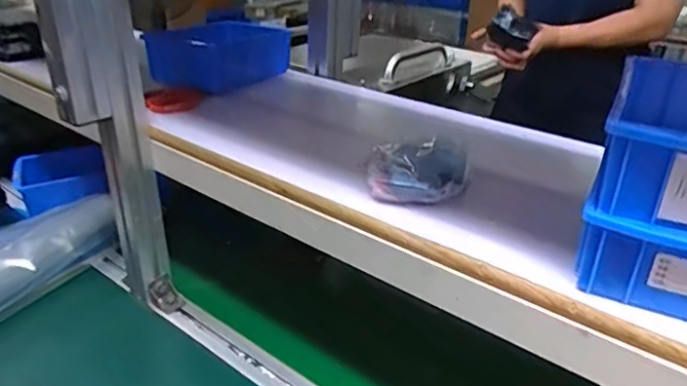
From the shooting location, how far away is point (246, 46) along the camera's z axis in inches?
31.40

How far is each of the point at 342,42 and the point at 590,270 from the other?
0.577 meters

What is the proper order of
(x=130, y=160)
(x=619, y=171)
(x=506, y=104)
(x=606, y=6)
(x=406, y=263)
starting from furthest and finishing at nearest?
1. (x=506, y=104)
2. (x=606, y=6)
3. (x=406, y=263)
4. (x=130, y=160)
5. (x=619, y=171)

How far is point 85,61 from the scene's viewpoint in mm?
627

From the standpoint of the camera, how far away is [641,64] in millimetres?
463

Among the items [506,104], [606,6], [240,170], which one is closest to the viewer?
[240,170]

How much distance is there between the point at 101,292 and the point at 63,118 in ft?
0.871

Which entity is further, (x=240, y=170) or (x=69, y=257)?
(x=69, y=257)

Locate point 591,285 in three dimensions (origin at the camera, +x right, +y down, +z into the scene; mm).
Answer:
(166, 61, 370)

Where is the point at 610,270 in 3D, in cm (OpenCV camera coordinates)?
(17.3, 5.0, 36.1)

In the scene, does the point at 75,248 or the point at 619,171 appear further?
the point at 75,248

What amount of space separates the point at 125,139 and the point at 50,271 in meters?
0.201

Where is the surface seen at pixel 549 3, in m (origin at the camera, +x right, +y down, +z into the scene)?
(0.475, -0.437, 1.278)

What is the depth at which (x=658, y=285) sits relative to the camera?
0.350m

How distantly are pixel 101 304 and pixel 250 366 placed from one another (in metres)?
0.225

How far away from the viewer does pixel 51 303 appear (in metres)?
0.696

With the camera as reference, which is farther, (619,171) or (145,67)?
(145,67)

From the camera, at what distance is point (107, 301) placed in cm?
70.3

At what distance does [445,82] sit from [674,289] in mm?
1236

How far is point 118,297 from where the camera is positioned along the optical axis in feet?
2.327

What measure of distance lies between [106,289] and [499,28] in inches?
36.25

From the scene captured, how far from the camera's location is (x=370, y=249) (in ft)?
3.018

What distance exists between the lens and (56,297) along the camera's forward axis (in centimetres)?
69.9
